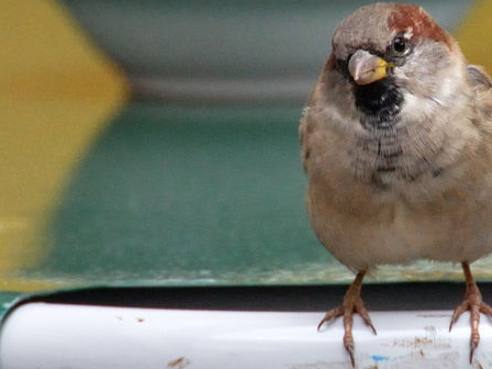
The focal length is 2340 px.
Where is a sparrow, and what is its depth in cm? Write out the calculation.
Pixel: (404, 155)
Edges: (384, 3), (470, 362)
Apparent span = √((470 − 384)² + (362 − 3)²) = 369 px
Actual span ≈ 10.5 cm
Distance = focal length × actual span / apparent span = 2340 × 10.5 / 369 = 66.6 cm
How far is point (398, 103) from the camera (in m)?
0.67
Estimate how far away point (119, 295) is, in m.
0.66
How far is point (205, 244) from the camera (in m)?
0.72
